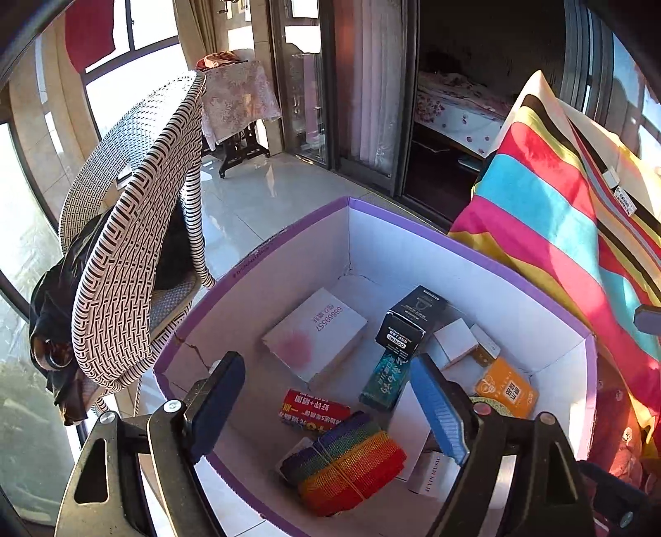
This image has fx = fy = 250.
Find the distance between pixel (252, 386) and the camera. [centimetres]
22.3 cm.

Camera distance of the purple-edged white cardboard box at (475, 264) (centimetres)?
The purple-edged white cardboard box at (475, 264) sits about 19.4 cm away.

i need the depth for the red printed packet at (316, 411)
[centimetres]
18.9 cm, roughly.

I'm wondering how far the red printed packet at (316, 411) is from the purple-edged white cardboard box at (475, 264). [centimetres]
roughly 18.2 cm

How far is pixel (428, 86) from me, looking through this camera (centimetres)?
It's 124.8 cm away.

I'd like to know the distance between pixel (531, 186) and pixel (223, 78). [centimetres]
Around 149.5 cm, point to point.

